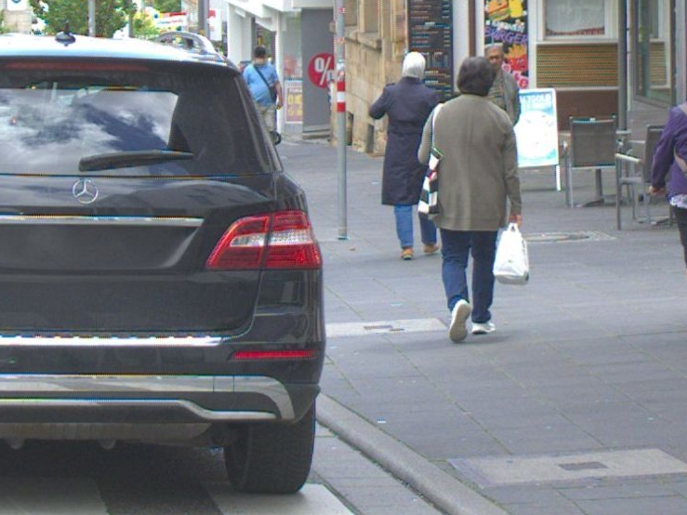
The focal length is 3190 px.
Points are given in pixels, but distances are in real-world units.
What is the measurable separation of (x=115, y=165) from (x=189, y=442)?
1006mm

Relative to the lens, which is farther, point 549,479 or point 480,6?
point 480,6

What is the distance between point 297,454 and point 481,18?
1357 inches

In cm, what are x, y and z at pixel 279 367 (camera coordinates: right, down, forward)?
(-22, 37, 1089)

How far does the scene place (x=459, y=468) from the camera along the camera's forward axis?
13203mm

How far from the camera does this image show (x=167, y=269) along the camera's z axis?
11.0 metres

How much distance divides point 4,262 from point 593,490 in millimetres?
2741

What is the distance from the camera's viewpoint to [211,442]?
441 inches

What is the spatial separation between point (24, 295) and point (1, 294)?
0.40 feet

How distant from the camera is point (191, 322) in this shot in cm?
1095

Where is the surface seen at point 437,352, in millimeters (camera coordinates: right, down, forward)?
(522, 524, 17801)

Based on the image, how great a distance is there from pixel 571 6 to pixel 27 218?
35.6m

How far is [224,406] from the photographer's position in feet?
36.0

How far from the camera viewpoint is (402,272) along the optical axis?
79.3ft

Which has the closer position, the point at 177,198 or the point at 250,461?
the point at 177,198

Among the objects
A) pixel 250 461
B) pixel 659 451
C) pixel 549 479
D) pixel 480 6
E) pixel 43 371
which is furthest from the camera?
pixel 480 6

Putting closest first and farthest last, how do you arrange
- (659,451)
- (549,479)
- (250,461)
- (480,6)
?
1. (250,461)
2. (549,479)
3. (659,451)
4. (480,6)

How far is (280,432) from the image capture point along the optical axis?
11.0 metres

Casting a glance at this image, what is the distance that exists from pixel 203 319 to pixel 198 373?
19cm

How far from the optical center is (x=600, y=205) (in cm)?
3232

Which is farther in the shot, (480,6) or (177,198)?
(480,6)

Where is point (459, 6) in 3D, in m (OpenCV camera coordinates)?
(1.66, -3.56, 45.62)

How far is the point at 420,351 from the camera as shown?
706 inches
